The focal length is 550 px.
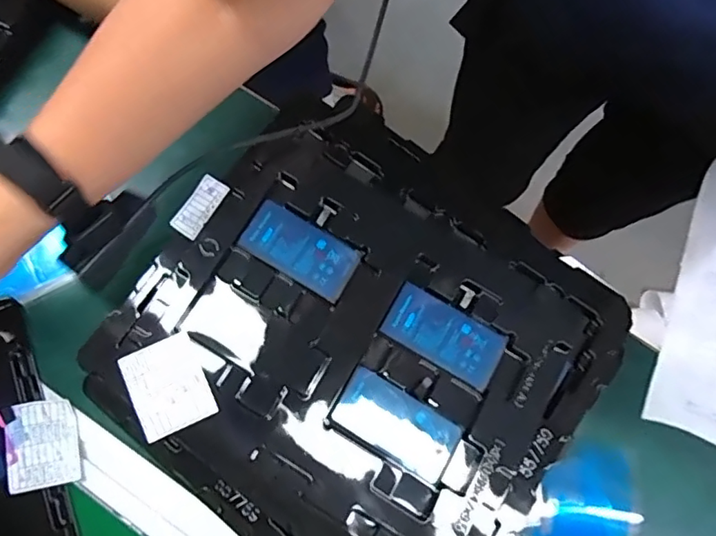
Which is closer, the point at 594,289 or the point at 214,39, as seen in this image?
the point at 214,39

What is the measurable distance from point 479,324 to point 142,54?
29.4 centimetres

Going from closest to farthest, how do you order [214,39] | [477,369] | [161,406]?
1. [214,39]
2. [161,406]
3. [477,369]

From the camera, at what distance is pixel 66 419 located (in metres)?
0.387

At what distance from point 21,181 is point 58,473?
211 millimetres

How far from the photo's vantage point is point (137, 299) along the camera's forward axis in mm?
389

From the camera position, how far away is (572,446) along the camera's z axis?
441 millimetres

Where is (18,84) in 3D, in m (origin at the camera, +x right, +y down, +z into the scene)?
(-0.298, -0.161, 0.446)

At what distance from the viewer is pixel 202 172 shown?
420 mm

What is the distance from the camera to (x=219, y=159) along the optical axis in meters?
0.424

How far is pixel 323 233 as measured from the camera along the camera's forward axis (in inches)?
16.43

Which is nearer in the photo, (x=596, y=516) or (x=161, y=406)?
(x=161, y=406)

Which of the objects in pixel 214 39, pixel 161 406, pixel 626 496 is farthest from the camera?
pixel 626 496

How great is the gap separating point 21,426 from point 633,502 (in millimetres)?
459

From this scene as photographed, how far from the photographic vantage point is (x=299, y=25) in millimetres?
344

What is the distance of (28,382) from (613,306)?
445 mm

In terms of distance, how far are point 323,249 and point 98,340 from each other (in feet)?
0.573

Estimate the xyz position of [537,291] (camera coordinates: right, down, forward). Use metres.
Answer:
(0.130, 0.017, 0.427)

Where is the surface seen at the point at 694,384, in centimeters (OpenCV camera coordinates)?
(21.1, 7.4, 38.0)

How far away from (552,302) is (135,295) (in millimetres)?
309

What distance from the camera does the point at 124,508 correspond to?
1.289ft

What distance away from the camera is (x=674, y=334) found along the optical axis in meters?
0.415
